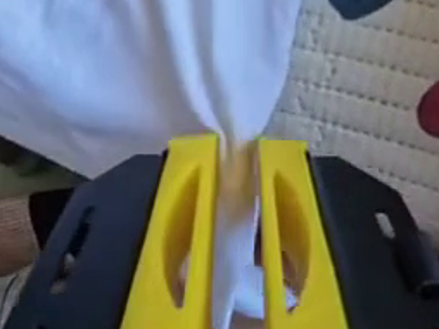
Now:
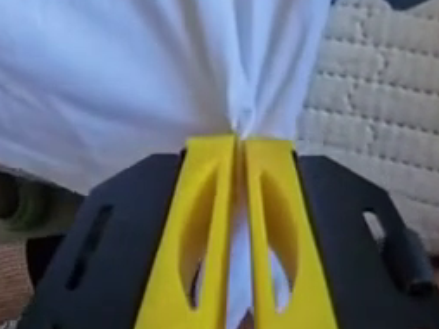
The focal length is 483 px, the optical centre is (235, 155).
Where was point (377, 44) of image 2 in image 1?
[326, 51]
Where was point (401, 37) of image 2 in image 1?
[349, 46]
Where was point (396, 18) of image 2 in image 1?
[345, 27]
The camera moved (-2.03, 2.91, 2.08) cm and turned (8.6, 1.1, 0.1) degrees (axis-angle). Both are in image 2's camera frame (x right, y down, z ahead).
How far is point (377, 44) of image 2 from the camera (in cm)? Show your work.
Match in image 1: (326, 51)
Lens distortion: too large to triangulate
Depth by eye ≈ 17.6 cm
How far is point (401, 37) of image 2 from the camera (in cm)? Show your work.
Match in image 1: (349, 46)
Lens distortion: too large to triangulate
Depth by eye ≈ 17.3 cm
